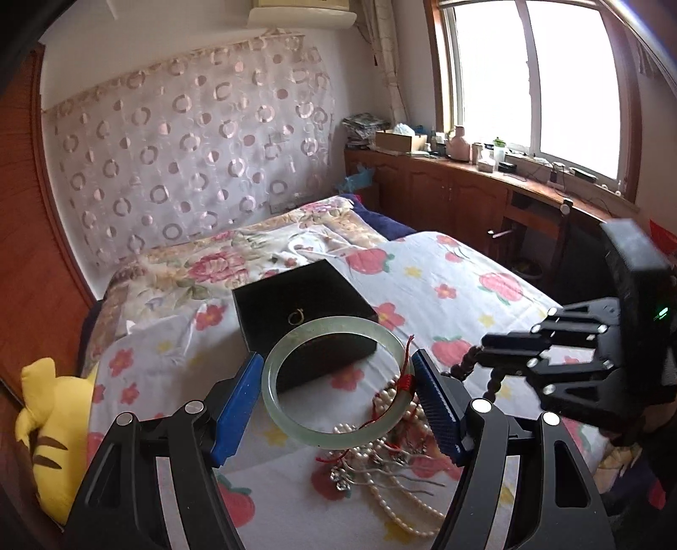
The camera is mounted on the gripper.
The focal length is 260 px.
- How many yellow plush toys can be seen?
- One
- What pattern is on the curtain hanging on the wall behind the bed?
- It has a pattern of rings and round dots.
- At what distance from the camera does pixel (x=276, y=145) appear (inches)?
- 71.0 inches
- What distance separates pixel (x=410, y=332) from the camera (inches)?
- 11.9 inches
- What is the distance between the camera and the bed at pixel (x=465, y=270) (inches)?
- 15.5 inches
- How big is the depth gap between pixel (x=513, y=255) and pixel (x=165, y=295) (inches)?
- 15.9 inches
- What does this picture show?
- A gripper holds a pale green bangle above a bed with jewelry on it, in a bedroom with a desk along the window.
